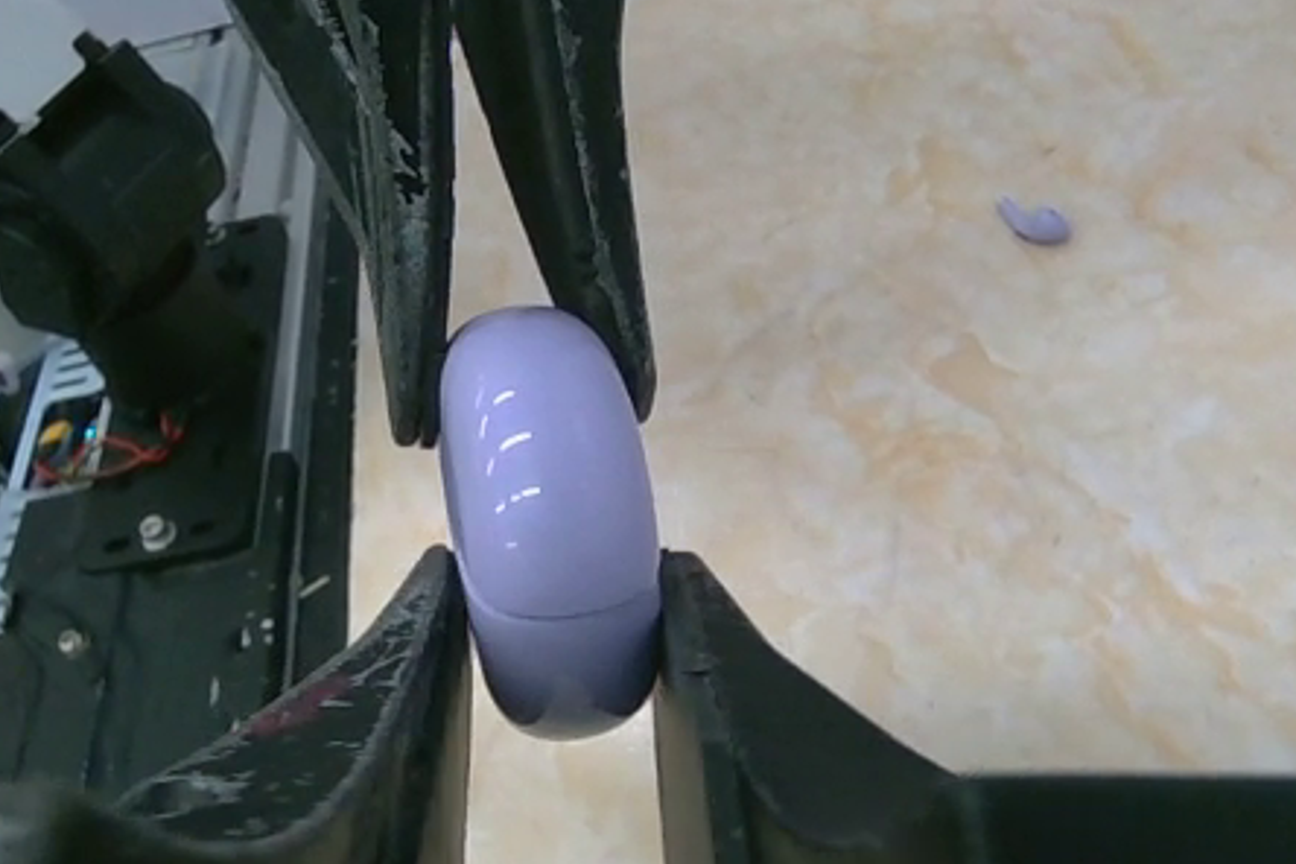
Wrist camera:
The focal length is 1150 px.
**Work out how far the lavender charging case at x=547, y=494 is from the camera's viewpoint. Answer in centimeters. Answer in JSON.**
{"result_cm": 11.5}

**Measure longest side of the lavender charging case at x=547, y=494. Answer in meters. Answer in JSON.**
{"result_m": 0.047}

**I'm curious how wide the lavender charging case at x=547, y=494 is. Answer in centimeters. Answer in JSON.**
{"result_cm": 2.1}

